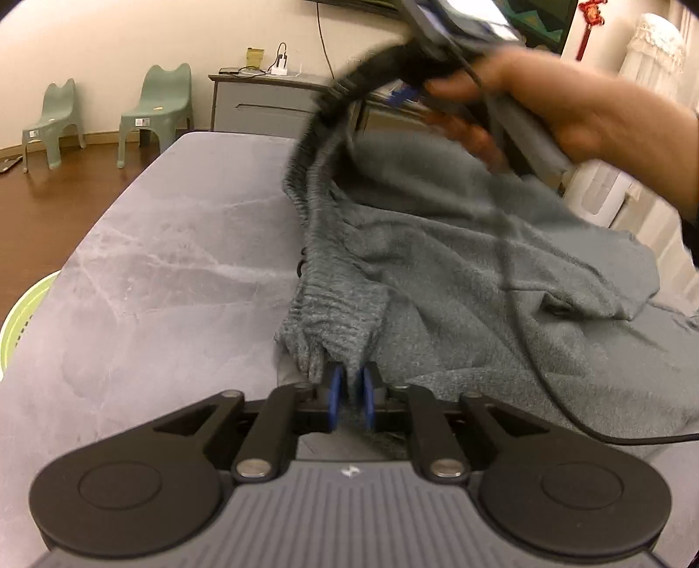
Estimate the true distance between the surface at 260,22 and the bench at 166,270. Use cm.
155.4 centimetres
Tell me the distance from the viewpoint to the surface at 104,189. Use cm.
108.6 centimetres
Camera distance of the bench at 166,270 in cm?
23.9 centimetres
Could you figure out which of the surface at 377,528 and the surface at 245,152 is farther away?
the surface at 245,152
